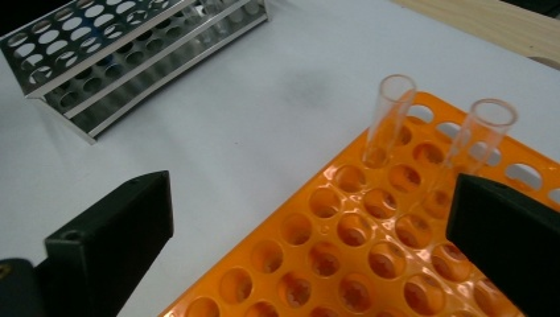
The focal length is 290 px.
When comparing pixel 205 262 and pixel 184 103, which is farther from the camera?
pixel 184 103

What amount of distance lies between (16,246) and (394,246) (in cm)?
30.2

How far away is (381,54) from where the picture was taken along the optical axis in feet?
0.941

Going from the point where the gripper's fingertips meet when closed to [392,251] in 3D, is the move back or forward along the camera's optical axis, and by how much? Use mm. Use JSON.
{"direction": "forward", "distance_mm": 38}

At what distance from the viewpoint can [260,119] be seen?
270 millimetres

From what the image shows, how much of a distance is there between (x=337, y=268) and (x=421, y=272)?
0.042 m

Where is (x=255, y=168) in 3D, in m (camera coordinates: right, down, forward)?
(-0.020, 0.008, 0.245)

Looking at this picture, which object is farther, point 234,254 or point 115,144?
point 115,144

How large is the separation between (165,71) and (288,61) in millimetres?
129

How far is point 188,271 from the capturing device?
0.211 m

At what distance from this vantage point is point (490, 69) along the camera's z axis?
257mm

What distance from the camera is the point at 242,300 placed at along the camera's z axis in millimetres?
152

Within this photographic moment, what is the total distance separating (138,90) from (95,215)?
0.260 m

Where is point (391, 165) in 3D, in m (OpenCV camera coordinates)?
(0.068, 0.004, 0.174)

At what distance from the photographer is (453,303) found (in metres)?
0.135

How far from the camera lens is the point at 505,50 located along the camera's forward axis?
0.264 metres

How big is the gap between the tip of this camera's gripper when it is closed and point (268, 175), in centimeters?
12.8

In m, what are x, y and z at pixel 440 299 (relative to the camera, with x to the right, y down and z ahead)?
(0.078, 0.067, 0.137)

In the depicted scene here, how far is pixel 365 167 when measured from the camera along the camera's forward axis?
0.177 meters

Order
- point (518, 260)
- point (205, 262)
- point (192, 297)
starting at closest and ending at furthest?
point (518, 260) < point (192, 297) < point (205, 262)

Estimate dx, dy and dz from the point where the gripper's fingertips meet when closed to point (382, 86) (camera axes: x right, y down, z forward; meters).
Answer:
(0.035, -0.039, 0.010)

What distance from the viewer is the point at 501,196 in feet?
0.239

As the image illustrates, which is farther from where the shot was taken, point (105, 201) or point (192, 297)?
point (192, 297)

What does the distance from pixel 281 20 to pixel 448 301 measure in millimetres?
318

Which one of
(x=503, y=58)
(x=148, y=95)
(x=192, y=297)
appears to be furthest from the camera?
(x=148, y=95)

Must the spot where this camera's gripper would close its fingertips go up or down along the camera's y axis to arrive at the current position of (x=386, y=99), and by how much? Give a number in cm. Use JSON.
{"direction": "up", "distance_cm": 3.3}

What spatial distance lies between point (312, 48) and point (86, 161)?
10.09 inches
